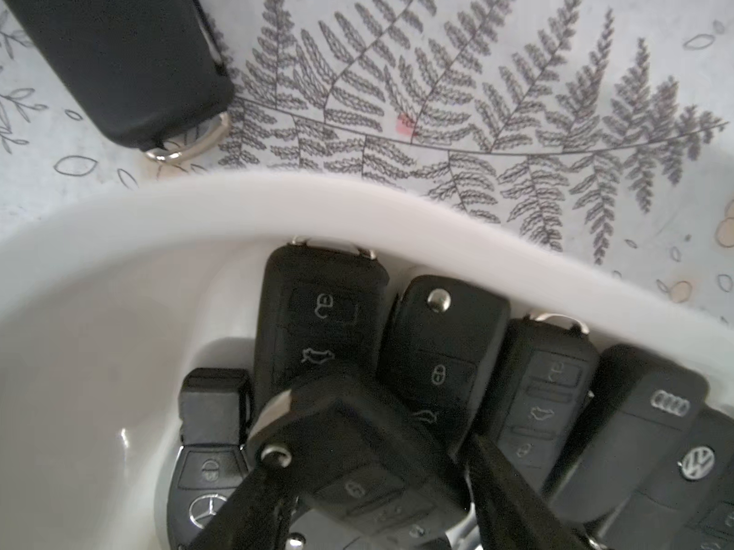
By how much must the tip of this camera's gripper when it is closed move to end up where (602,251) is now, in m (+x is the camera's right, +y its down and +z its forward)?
(0.077, -0.059, 0.008)

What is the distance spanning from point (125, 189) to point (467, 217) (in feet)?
0.326

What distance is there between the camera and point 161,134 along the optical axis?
75mm

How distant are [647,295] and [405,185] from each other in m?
0.097

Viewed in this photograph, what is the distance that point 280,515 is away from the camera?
0.275 feet

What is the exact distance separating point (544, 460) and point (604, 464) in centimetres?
2.0

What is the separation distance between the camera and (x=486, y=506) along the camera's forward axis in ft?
0.219

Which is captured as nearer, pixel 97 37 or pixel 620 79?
pixel 97 37

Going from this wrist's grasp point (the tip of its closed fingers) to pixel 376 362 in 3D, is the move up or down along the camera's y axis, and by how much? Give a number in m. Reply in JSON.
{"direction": "up", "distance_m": 0.028}

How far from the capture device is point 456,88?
3.43 inches

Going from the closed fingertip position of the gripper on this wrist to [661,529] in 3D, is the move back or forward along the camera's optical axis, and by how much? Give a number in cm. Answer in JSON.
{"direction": "forward", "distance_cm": 1.8}

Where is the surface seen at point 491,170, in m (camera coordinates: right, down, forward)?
(0.038, -0.030, 0.094)

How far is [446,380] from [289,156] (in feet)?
0.246

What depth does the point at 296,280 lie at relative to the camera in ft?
0.256

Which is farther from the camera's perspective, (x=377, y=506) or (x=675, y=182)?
(x=675, y=182)

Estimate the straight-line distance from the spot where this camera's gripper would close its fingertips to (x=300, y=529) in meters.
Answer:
0.036

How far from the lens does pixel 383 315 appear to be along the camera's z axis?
8.5 centimetres

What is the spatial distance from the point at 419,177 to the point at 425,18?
0.038 meters

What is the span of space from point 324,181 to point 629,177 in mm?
97

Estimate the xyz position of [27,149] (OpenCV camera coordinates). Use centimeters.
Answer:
(-8.9, -3.1, 8.5)

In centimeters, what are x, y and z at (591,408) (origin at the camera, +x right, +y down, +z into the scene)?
(7.2, 4.0, 9.7)

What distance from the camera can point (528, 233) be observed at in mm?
100

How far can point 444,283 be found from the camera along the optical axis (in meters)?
0.083

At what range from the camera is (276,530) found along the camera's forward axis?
3.21 inches
